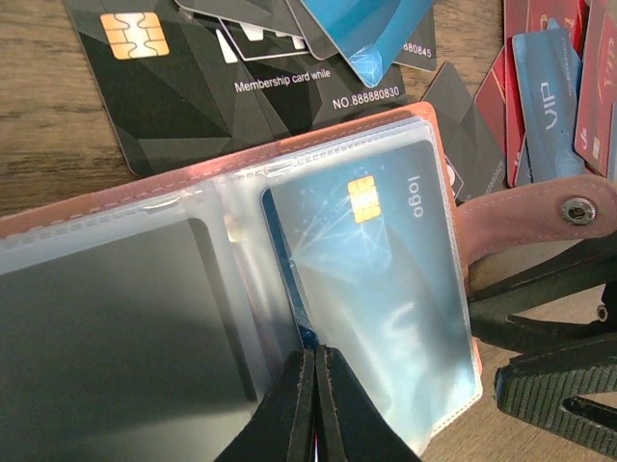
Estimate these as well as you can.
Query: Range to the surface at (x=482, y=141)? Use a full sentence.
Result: The surface at (x=482, y=141) appears at a camera distance of 0.146m.
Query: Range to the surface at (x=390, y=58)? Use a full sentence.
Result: The surface at (x=390, y=58) appears at a camera distance of 0.110m.
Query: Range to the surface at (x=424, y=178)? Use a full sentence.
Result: The surface at (x=424, y=178) appears at a camera distance of 0.106m.
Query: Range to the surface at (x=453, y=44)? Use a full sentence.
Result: The surface at (x=453, y=44) appears at a camera distance of 0.134m.
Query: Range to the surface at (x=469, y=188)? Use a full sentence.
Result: The surface at (x=469, y=188) appears at a camera distance of 0.141m.
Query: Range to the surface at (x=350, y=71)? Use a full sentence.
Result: The surface at (x=350, y=71) appears at a camera distance of 0.106m.
